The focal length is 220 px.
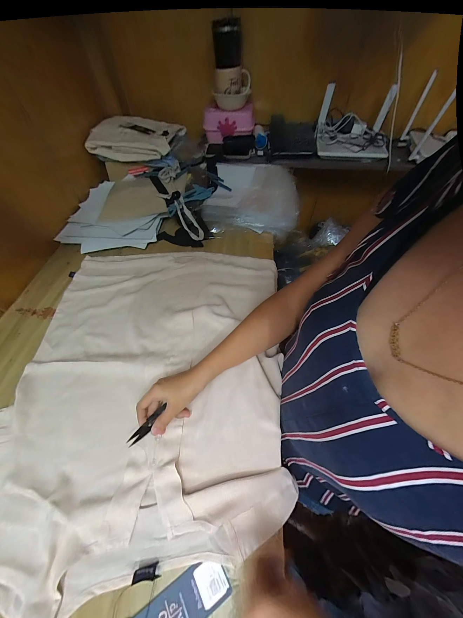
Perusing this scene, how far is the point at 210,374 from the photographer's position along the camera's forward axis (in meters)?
0.35

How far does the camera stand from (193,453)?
33.4cm

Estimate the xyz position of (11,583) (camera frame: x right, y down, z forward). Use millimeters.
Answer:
(-261, 325, 258)

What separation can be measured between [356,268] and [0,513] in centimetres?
55.5

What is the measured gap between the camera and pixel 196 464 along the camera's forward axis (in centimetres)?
32.7

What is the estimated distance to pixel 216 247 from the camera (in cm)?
60.9

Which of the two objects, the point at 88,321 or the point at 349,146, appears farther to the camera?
the point at 349,146

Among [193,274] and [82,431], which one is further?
[193,274]

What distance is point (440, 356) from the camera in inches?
5.77

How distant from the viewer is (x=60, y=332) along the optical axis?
0.46 meters

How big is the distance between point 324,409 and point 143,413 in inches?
10.64

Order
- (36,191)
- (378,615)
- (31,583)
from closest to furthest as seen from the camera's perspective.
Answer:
(31,583)
(378,615)
(36,191)

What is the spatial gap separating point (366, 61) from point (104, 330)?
3.664 ft

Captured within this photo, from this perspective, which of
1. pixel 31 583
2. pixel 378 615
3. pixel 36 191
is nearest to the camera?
pixel 31 583

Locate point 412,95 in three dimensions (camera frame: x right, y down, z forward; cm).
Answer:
(57.5, -67.7, 69.3)

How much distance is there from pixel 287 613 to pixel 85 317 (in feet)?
1.73

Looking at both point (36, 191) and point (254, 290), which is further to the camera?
point (36, 191)

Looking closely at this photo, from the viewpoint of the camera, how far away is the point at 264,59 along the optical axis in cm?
64.7

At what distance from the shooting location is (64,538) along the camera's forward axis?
28.4cm

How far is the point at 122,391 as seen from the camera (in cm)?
39.2

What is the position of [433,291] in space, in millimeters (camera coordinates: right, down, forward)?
(144, -12, 156)

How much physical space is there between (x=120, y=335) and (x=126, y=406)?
0.15 m

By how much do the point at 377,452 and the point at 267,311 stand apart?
0.764 ft
